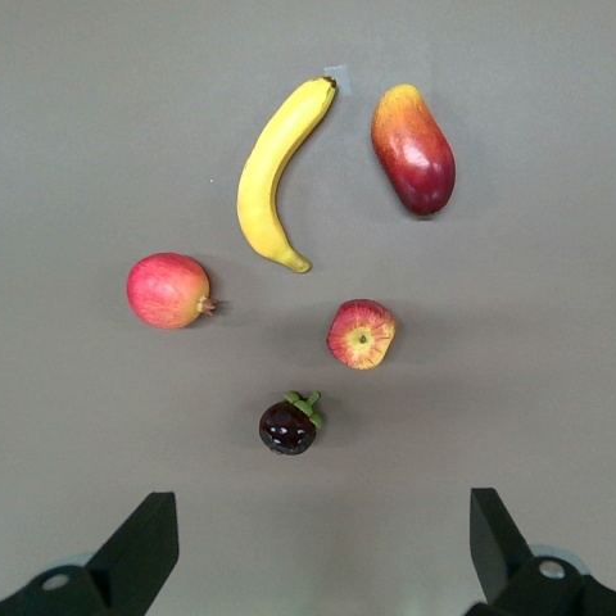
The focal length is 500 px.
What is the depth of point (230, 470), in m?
0.591
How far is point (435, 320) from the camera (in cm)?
53.9
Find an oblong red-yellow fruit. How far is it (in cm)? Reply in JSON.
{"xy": [412, 148], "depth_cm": 44.8}
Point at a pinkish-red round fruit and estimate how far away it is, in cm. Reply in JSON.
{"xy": [167, 282], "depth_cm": 47.4}
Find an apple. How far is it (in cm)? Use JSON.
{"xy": [363, 326], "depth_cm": 48.1}
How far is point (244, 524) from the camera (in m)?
0.607
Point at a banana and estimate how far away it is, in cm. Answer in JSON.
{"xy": [300, 112], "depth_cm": 46.6}
